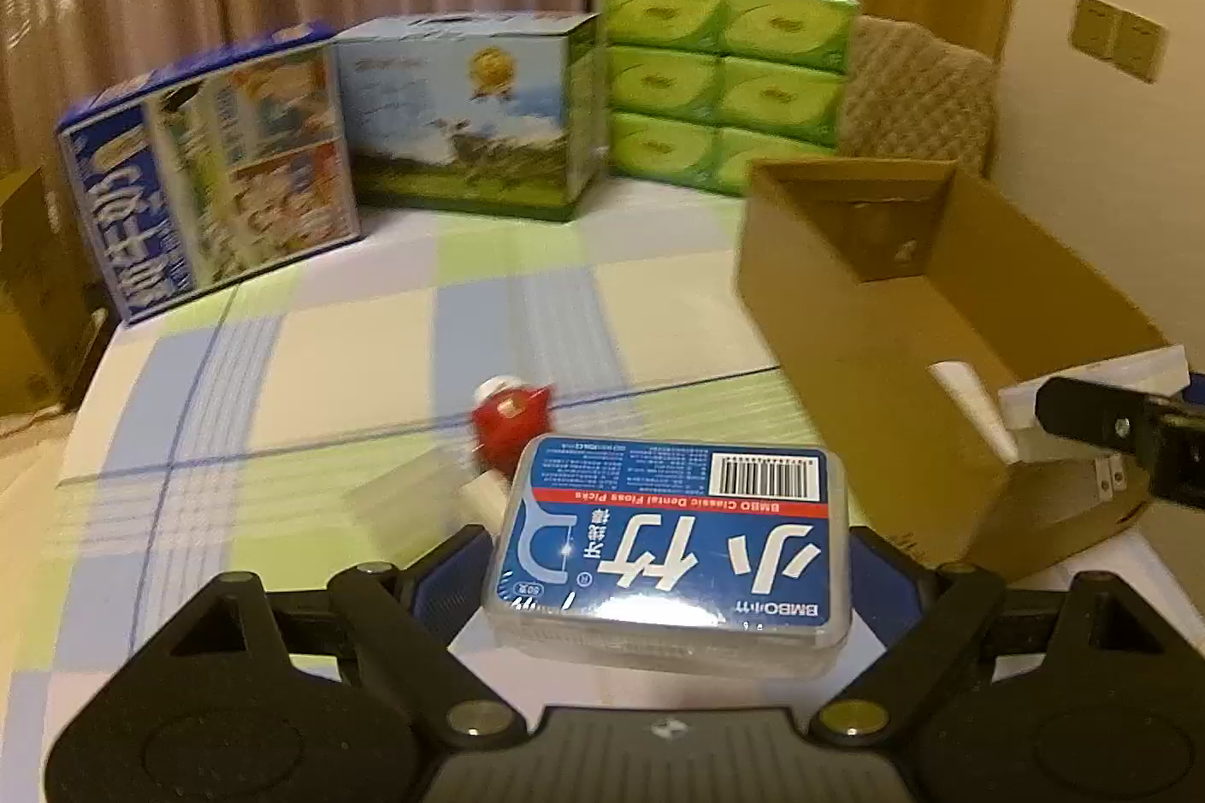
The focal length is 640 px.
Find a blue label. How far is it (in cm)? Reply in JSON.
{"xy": [624, 530], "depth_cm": 13.9}
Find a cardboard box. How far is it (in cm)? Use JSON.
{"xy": [905, 302], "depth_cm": 57.3}
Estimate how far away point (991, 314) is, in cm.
52.1
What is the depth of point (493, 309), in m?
0.53
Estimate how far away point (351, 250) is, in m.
0.58
